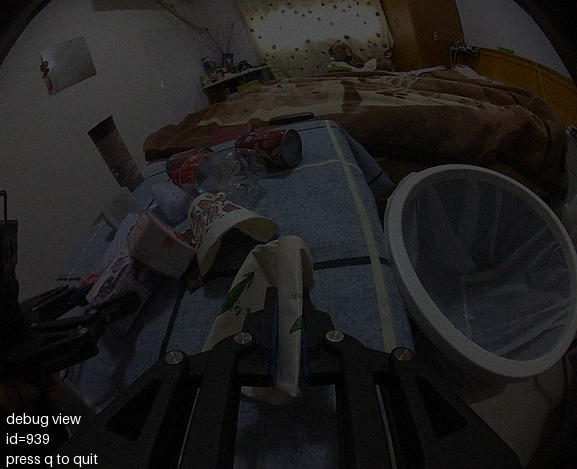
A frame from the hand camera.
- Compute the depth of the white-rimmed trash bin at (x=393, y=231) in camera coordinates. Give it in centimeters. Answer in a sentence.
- The camera depth at the white-rimmed trash bin at (x=393, y=231) is 15.8 cm.
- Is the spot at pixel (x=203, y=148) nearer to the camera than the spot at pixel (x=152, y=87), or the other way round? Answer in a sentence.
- From the camera's viewpoint, the closer of the spot at pixel (x=152, y=87) and the spot at pixel (x=203, y=148) is the spot at pixel (x=203, y=148).
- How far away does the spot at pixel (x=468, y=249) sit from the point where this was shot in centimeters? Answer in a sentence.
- The spot at pixel (x=468, y=249) is at a depth of 24.2 cm.
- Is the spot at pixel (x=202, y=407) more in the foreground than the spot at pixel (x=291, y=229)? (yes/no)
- yes
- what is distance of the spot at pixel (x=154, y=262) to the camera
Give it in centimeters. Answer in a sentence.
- The camera depth at the spot at pixel (x=154, y=262) is 15.9 cm.
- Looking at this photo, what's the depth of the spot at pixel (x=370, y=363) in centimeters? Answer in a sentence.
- The z-distance from the camera to the spot at pixel (x=370, y=363) is 6.5 cm.
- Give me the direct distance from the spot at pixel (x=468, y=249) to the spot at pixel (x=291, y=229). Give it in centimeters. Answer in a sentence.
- The distance separating the spot at pixel (x=468, y=249) and the spot at pixel (x=291, y=229) is roughly 27.1 cm.
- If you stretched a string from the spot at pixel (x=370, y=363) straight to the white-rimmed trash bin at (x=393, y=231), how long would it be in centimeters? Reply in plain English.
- Straight-line distance, the spot at pixel (x=370, y=363) to the white-rimmed trash bin at (x=393, y=231): 11.9 cm.
